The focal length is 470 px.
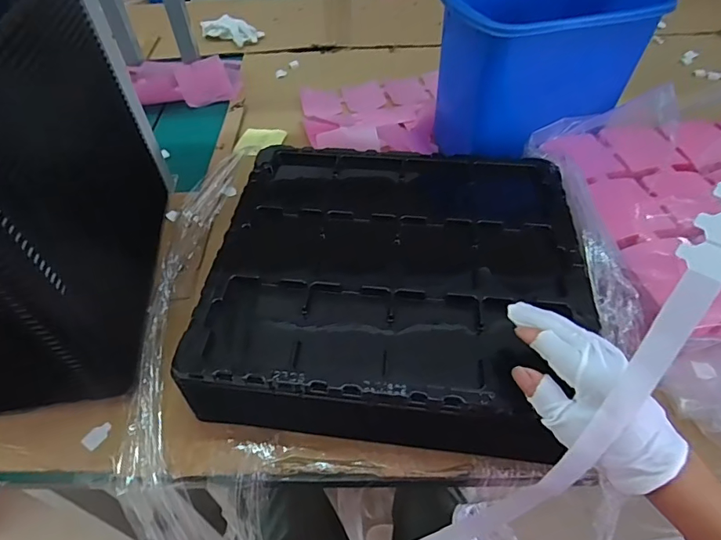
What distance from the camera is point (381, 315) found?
1.459ft

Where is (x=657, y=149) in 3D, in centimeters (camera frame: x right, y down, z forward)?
(35.5, -14.6, 58.9)

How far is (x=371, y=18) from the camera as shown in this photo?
44.43 inches

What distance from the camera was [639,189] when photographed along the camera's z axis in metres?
0.564

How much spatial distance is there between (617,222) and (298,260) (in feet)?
1.117

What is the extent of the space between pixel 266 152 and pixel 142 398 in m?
0.327

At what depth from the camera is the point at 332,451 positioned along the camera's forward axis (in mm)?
446

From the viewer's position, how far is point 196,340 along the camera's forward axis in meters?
0.420

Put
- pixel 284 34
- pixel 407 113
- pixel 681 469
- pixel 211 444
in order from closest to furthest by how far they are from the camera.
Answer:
pixel 681 469 < pixel 211 444 < pixel 407 113 < pixel 284 34

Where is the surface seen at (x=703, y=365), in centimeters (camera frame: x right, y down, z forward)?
(33.7, 9.4, 48.6)

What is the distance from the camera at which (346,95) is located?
0.875 m

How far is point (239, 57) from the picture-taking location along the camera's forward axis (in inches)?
39.10

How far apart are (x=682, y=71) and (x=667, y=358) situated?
2.728ft

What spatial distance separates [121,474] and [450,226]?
1.360 ft

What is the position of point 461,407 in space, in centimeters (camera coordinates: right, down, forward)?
(8.0, 11.1, 38.6)

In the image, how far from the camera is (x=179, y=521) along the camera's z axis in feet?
1.437

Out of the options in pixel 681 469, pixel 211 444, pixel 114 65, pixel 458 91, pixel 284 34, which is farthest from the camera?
pixel 284 34

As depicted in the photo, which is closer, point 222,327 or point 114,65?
point 222,327

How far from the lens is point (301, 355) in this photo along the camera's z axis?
1.370 ft

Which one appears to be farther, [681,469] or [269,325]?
[269,325]

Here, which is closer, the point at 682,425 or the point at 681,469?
the point at 681,469

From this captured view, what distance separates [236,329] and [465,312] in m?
0.214

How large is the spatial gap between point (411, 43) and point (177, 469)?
3.100 ft
